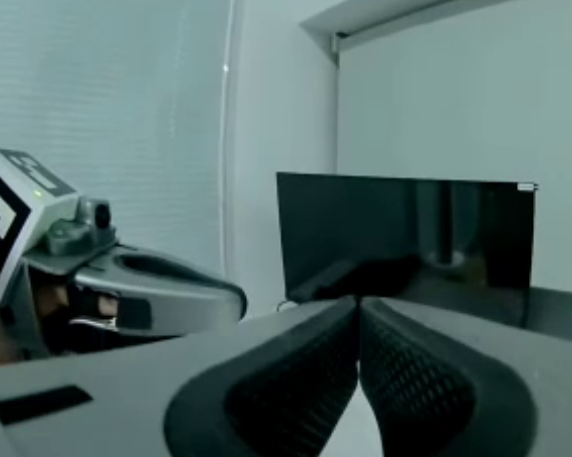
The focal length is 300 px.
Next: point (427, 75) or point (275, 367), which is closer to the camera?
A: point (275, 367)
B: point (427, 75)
A

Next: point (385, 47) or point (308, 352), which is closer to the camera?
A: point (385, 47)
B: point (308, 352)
B

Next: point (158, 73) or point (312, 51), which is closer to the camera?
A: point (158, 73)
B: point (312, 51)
A

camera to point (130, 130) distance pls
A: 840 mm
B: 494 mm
A

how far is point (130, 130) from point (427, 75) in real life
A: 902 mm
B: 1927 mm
A

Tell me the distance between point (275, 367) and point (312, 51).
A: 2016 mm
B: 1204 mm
B

